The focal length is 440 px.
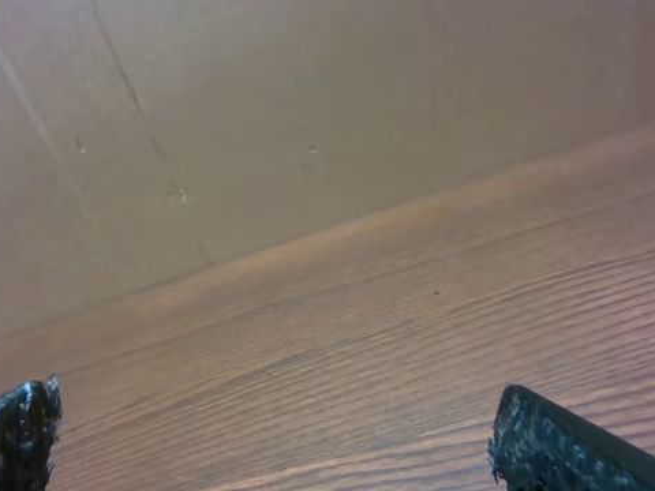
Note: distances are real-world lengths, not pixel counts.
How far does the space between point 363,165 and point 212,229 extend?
0.232 metres

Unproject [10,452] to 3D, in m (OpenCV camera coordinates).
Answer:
(-0.055, 0.036, 0.071)

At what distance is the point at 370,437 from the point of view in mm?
308

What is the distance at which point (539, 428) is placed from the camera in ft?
0.275

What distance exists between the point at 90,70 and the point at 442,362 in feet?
1.730

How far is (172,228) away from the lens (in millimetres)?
622

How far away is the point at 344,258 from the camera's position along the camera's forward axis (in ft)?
1.781

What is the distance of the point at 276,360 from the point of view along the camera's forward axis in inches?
16.15

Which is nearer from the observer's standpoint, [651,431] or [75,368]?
[651,431]

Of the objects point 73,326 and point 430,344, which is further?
point 73,326

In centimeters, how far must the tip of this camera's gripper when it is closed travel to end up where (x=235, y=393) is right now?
31.5

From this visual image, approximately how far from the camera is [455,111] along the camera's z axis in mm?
591

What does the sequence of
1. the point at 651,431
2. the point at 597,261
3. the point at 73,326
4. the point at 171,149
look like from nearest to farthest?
the point at 651,431 → the point at 597,261 → the point at 171,149 → the point at 73,326

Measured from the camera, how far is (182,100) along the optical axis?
0.553 metres

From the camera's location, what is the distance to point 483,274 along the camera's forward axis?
432mm

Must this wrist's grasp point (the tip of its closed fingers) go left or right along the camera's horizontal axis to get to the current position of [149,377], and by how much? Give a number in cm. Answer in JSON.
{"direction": "left", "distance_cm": 17.8}

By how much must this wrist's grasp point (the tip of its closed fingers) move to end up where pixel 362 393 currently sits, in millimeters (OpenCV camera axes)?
(36, 79, 250)

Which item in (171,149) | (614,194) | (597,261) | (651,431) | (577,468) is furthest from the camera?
(171,149)

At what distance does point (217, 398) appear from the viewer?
388 millimetres

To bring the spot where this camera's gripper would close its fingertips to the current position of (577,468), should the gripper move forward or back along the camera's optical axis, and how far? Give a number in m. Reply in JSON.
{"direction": "back", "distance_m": 0.020}

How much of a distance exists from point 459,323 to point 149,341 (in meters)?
0.351

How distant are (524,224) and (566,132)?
21.2 centimetres

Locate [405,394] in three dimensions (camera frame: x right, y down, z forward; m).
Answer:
(0.056, 0.109, 0.331)

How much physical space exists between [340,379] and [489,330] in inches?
4.90

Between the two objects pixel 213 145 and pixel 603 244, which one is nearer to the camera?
pixel 603 244

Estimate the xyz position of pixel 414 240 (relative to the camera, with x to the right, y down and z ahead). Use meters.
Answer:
(0.099, -0.006, 0.528)

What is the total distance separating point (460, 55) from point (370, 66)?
112 millimetres
